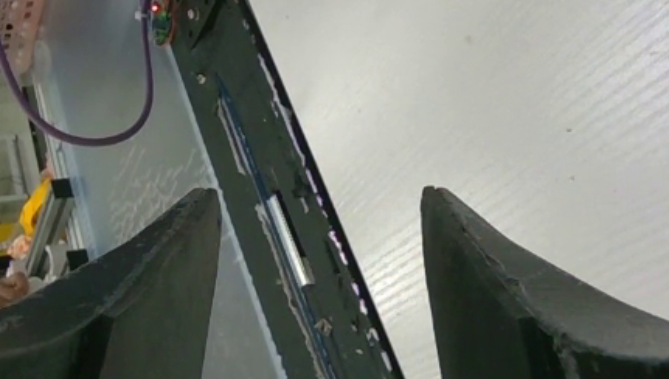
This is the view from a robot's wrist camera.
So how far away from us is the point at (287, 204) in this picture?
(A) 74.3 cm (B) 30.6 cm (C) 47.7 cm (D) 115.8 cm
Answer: (C)
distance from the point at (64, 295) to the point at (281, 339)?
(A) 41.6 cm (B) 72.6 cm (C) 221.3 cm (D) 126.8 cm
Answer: (A)
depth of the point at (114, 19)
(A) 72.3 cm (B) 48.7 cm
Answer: (A)
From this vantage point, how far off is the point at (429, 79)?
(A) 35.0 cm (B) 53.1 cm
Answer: (A)
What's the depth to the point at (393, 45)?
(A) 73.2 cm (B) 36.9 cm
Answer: (B)
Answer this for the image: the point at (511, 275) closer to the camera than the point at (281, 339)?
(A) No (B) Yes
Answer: (B)
